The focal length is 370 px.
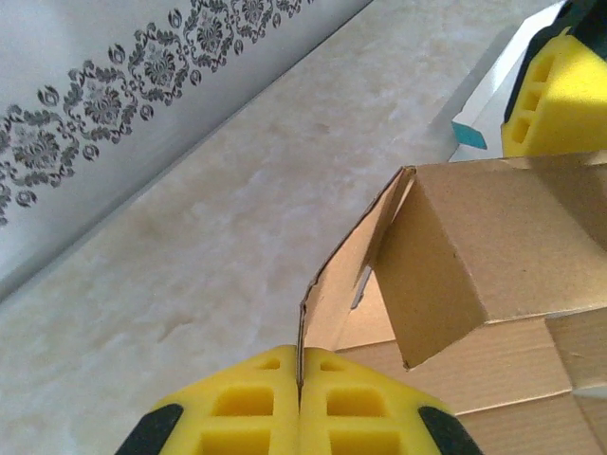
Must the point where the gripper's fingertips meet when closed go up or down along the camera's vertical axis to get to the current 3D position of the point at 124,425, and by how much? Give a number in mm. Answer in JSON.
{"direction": "down", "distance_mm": 91}

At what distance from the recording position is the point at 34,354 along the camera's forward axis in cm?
26.4

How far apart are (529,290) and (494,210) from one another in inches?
1.03

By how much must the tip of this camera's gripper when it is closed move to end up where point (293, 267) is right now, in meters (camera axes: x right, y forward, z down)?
(-0.004, 0.195, -0.006)

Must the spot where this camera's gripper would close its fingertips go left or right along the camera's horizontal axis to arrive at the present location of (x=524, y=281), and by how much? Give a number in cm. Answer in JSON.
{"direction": "right", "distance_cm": 6.2}

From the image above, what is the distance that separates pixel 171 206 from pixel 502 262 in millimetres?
280

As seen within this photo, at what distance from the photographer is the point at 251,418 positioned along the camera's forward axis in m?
0.060

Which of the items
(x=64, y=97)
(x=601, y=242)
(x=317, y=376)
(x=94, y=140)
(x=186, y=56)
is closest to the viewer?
(x=317, y=376)

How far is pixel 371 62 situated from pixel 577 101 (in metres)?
0.313

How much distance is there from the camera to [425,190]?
0.368 feet

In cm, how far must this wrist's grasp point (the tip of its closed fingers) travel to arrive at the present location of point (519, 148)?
12.8

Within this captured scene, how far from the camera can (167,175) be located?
1.135 ft

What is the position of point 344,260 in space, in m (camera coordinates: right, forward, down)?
(0.014, 0.109, 0.009)

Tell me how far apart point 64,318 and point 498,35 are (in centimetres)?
53.0

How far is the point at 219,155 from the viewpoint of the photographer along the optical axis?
1.163ft

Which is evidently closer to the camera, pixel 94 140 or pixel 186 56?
pixel 94 140

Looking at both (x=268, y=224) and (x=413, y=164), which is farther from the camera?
(x=413, y=164)

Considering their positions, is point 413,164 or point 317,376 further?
point 413,164

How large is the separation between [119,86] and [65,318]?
0.608 ft

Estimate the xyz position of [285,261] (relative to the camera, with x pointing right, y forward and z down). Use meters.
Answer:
(-0.010, 0.293, 0.024)

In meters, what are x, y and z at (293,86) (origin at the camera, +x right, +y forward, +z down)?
(-0.004, 0.403, -0.156)

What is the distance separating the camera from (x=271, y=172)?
34.0cm

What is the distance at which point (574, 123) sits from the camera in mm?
143

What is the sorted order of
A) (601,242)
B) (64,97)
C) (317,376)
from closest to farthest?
(317,376), (601,242), (64,97)

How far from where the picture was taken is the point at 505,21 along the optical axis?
1.467ft

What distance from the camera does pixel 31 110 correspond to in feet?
0.844

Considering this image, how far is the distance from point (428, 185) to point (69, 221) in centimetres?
31.4
